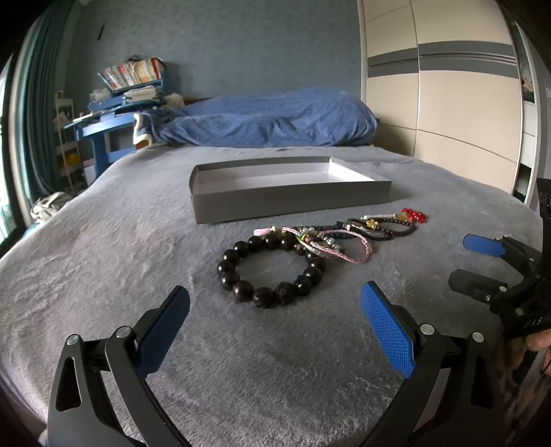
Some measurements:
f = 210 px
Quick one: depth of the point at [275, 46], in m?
1.435 meters
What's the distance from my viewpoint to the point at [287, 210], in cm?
25.5 centimeters
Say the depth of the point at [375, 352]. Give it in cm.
9.2 centimeters
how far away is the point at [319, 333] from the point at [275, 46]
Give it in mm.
2184 millimeters
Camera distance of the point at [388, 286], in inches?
5.5 inches
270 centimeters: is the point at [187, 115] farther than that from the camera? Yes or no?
no
